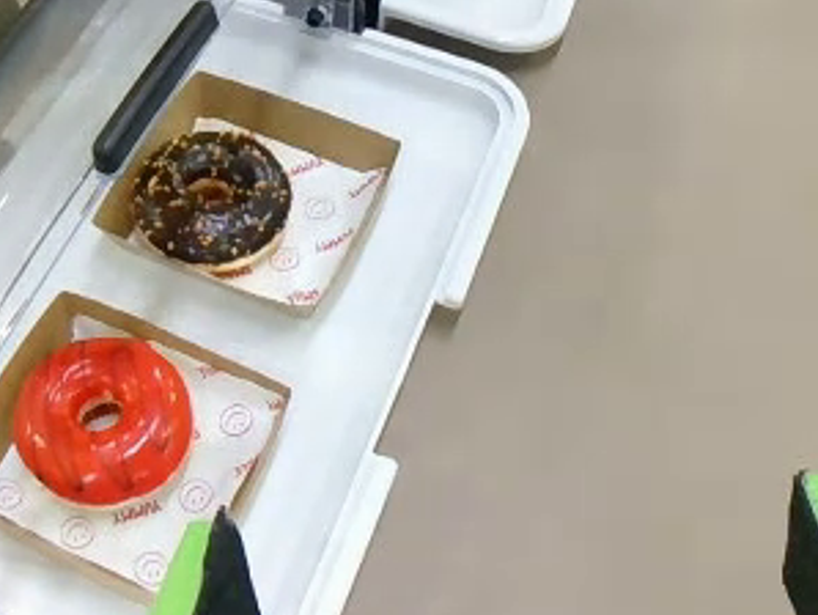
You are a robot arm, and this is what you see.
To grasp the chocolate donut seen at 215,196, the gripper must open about 0.090 m.
